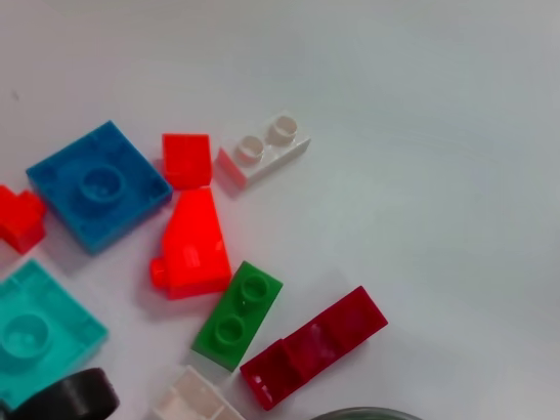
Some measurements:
- What size is the green block @ (239, 315) along its longest edge? Tell me briefly.
- close to 3.1 centimetres
- How far apart are the overturned white block @ (204, 416) and the green block @ (239, 315) in real space, point to point? Tell me briefly.
- ~3.1 centimetres
- how wide would u say the green block @ (239, 315) is
Tell me briefly.
- Best guess: 1.5 centimetres.
